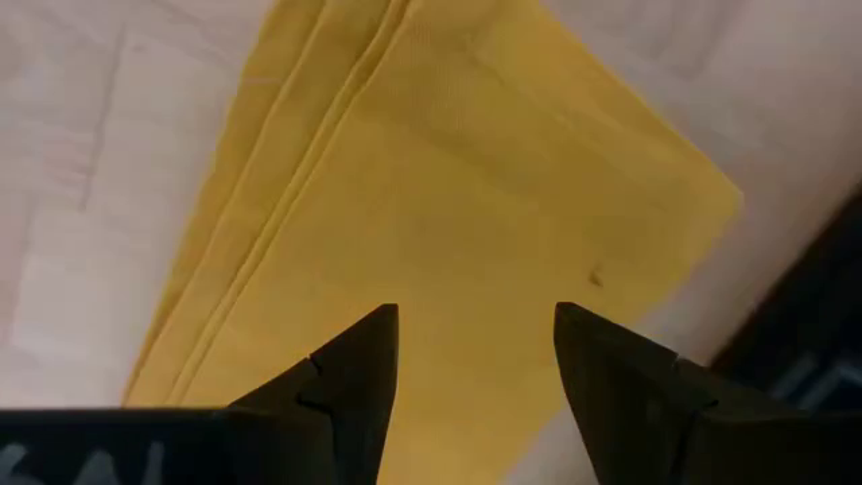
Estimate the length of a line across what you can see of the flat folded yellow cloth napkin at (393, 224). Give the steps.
Physical size ≈ 13.2 cm
Edges: (213, 159), (637, 314)
Size in the image = √((637 - 213)² + (314 - 159)²) = 451 px
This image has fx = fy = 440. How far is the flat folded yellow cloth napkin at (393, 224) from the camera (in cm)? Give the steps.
Depth = focal length · physical size / size in the image = 440 · 13.2 / 451 = 12.9 cm
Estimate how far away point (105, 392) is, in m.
0.131
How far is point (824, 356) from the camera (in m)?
0.135
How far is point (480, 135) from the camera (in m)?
0.112
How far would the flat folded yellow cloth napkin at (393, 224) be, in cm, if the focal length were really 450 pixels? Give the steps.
Depth = focal length · physical size / size in the image = 450 · 13.2 / 451 = 13.2 cm
